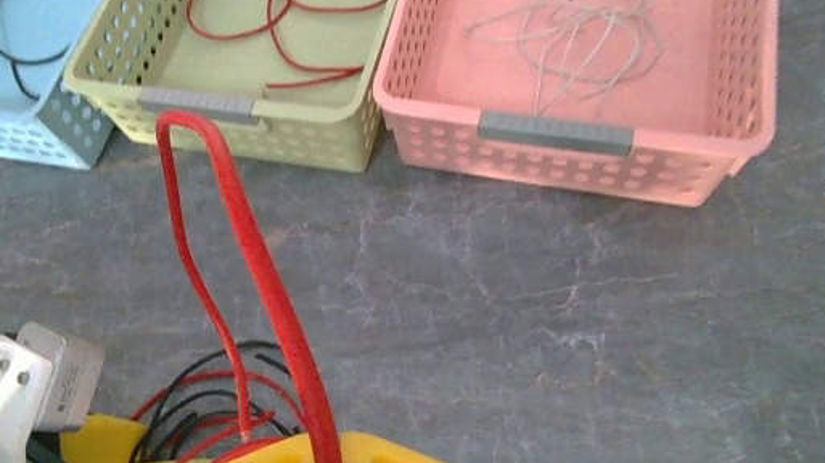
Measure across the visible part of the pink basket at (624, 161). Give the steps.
Actual size ≈ 21.4 cm
Edge pixels: (388, 27), (777, 27)
Size in pixels = 777 - 388 = 389 px
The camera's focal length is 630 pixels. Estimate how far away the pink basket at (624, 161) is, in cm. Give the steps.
Distance from the camera = focal length · actual size / size in pixels = 630 · 21.4 / 389 = 34.7 cm
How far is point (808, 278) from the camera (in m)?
0.357
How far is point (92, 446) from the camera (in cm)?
35.0
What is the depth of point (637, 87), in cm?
43.0
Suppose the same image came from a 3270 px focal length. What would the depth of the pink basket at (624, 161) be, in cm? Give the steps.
Distance from the camera = focal length · actual size / size in pixels = 3270 · 21.4 / 389 = 179.9 cm
